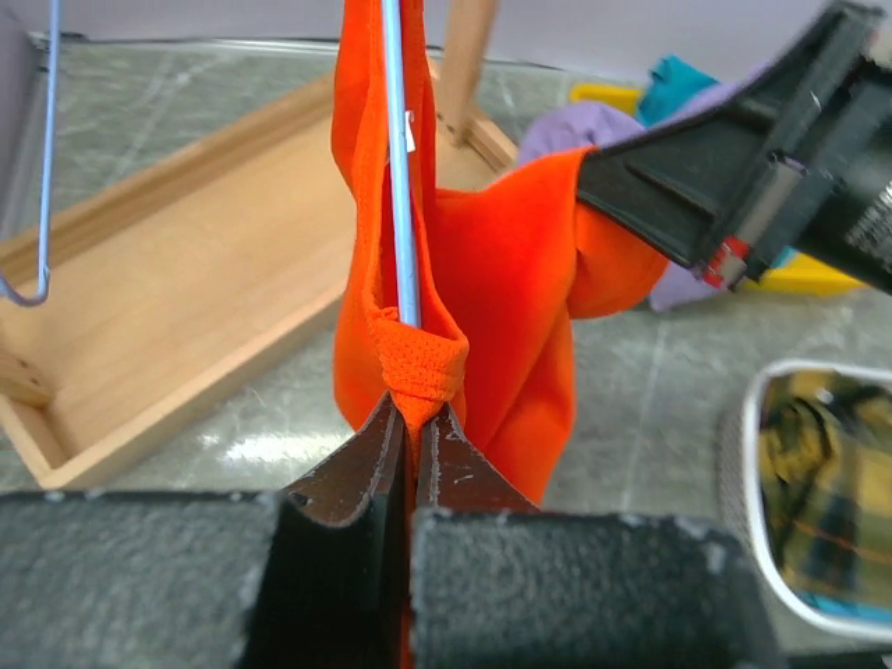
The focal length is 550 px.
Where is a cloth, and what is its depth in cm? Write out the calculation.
Location: (825, 435)
Edges: (825, 372), (825, 609)
Size in pixels = 609 - 372 = 237 px
Physical size ≈ 21.6 cm
Distance from the camera = focal length × physical size / size in pixels = 550 × 21.6 / 237 = 50.1 cm
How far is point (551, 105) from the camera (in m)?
0.72
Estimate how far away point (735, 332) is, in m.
0.64
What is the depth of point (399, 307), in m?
0.13
